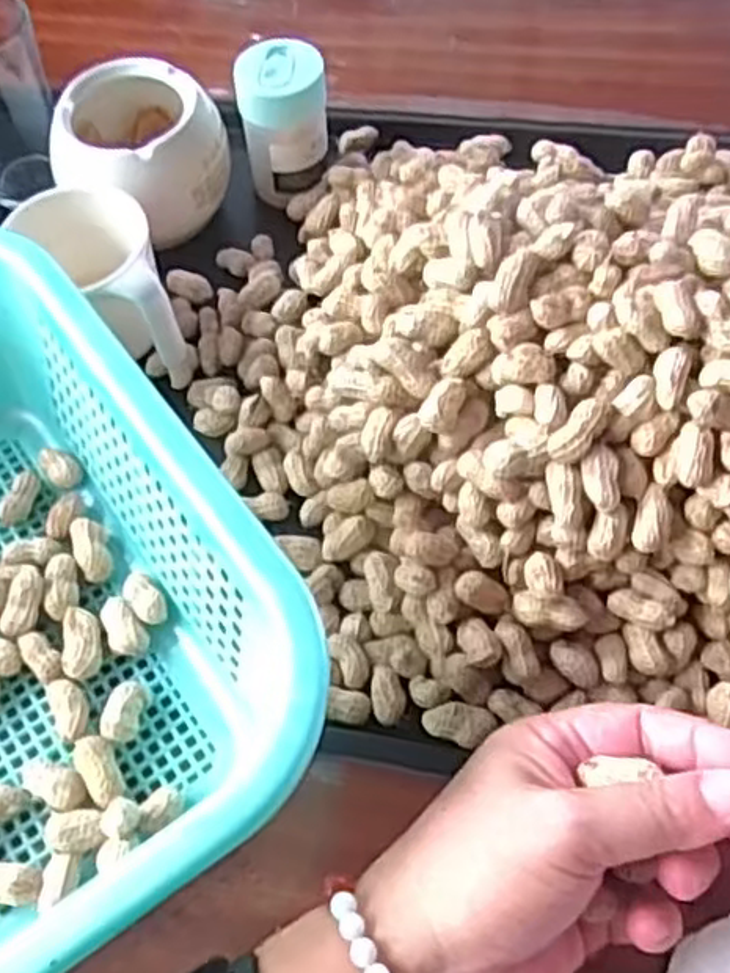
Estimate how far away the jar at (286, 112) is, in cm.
53.0
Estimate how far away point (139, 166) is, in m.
0.499
